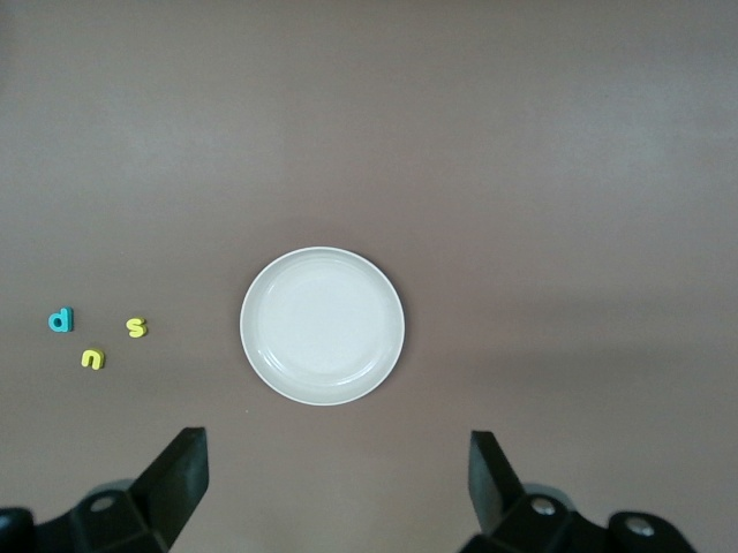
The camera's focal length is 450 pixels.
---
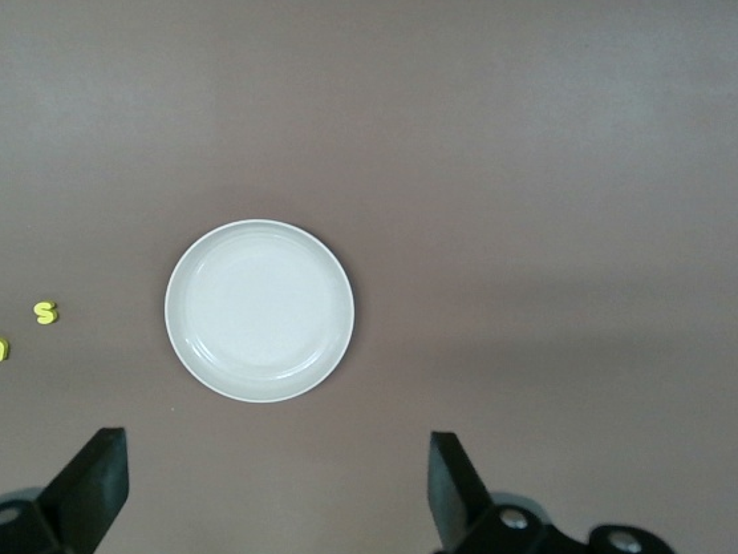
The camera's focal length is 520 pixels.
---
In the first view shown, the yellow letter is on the left.
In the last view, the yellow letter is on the left.
